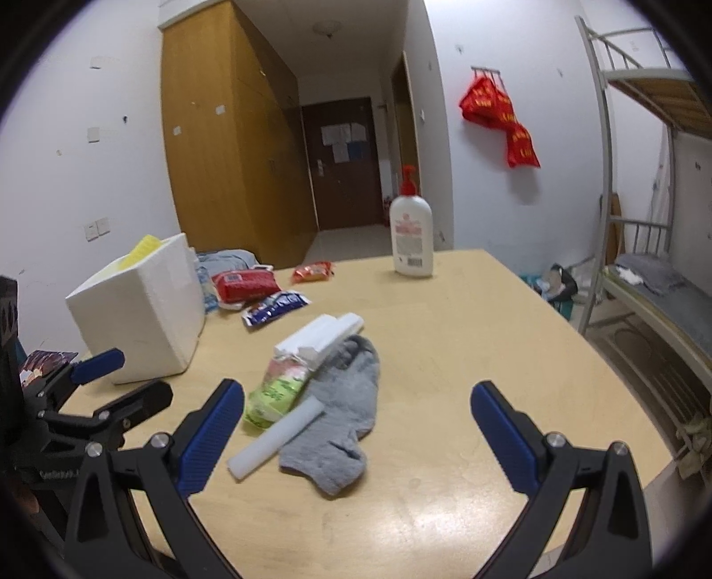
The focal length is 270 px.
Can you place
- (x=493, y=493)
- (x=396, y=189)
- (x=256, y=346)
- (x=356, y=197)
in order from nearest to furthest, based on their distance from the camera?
(x=493, y=493)
(x=256, y=346)
(x=396, y=189)
(x=356, y=197)

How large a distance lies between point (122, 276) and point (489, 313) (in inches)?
19.24

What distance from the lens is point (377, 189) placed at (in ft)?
12.67

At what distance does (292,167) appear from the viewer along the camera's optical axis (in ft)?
8.95

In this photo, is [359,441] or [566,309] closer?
[359,441]

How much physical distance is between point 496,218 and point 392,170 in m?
2.48

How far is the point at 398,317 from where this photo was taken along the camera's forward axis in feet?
1.25

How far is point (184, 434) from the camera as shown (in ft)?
0.22

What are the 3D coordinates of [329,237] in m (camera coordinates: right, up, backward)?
(-0.396, 0.939, -3.797)

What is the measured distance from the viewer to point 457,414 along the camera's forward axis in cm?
22.3

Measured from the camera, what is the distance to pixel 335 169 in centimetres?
371.9

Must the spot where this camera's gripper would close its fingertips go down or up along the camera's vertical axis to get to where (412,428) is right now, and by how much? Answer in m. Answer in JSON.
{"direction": "down", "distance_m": 0.074}

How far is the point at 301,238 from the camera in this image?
3.02 meters

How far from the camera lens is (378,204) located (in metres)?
3.98

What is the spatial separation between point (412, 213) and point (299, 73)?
4022 mm

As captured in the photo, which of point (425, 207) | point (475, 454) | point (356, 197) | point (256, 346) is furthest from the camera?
point (356, 197)

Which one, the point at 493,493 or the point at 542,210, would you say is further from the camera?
the point at 542,210

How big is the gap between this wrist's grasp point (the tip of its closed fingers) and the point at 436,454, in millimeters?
124

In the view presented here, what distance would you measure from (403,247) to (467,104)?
128.9 centimetres

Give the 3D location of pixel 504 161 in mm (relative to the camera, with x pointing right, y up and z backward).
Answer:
(904, 866, -1331)

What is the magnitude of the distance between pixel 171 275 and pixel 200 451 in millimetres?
347

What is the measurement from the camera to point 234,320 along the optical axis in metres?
0.43

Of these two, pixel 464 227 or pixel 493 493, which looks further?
pixel 464 227

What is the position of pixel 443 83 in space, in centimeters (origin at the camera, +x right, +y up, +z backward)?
(49.9, 126.1, -112.5)

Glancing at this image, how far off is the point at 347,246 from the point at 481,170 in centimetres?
209.4

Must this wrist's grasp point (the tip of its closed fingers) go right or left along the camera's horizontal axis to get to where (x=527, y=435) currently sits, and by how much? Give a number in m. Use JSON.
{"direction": "right", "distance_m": 0.053}

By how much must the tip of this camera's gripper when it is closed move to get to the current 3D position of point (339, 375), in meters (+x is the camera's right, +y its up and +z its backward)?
(-0.020, -0.040, -0.155)
